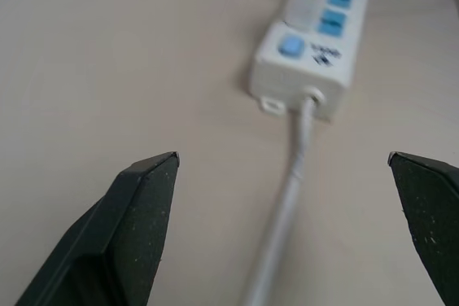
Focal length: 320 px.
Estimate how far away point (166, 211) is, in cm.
9.1
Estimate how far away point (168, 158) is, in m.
0.09
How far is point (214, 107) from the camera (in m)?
0.20
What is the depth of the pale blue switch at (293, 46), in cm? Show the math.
Physical size ≈ 1.5 cm
Edges: (278, 46), (303, 46)
Size in pixels = 303 − 278 = 25 px
Depth = focal length × physical size / size in pixels = 320 × 1.5 / 25 = 19.2 cm
